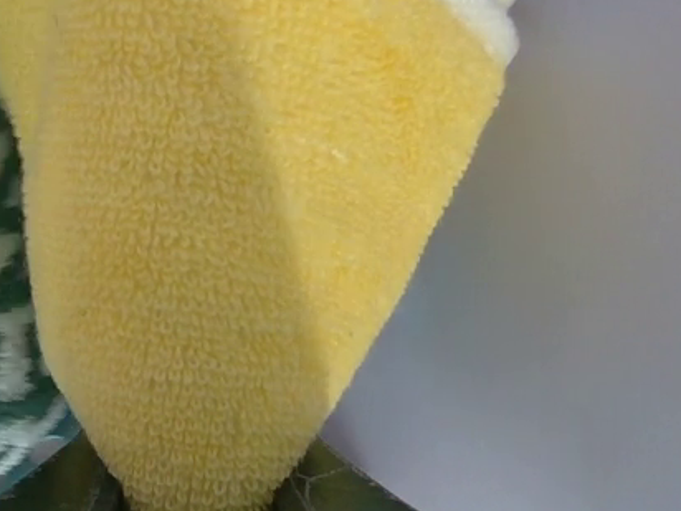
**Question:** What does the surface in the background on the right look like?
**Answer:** It is a plain, smooth, pale grey surface.

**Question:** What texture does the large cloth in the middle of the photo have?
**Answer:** Fuzzy, looped terry texture

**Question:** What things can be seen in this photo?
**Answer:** Yellow cloth, green-and-white fabric, pale surface, dark gripper parts

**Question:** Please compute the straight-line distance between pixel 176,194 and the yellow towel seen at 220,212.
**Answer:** 0.6 centimeters.

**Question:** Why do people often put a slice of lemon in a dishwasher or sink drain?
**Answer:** Lemon helps freshen the smell.

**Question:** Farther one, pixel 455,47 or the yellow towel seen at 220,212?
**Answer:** Pixel 455,47.

